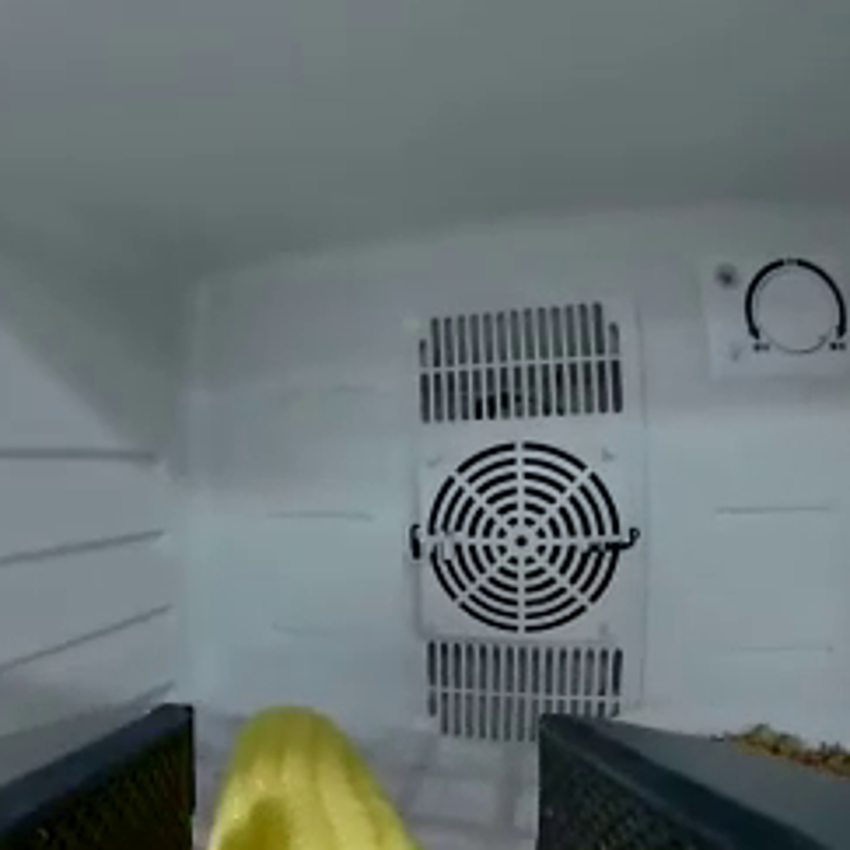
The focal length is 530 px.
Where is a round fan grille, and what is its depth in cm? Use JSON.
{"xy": [522, 533], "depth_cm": 21.1}
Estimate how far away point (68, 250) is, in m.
0.199
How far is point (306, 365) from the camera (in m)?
0.257
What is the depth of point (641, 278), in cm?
20.0
